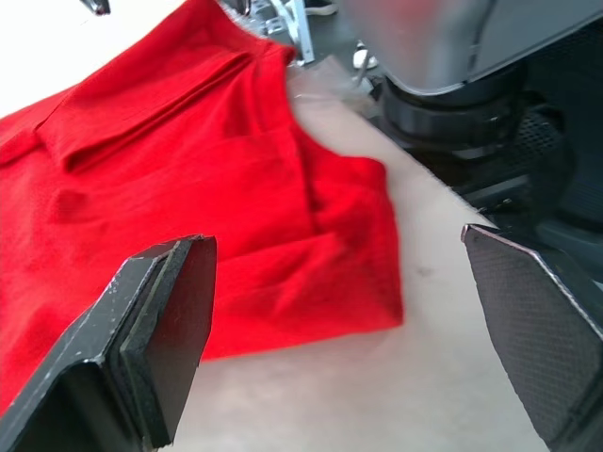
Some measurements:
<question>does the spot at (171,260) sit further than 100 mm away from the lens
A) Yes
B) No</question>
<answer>B</answer>
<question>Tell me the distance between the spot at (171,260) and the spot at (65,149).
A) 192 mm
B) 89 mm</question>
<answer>A</answer>
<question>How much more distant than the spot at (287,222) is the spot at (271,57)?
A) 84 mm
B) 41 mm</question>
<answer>A</answer>
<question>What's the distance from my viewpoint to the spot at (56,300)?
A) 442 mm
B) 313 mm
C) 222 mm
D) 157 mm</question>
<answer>D</answer>
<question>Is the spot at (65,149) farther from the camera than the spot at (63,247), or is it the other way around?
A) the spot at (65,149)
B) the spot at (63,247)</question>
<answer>A</answer>
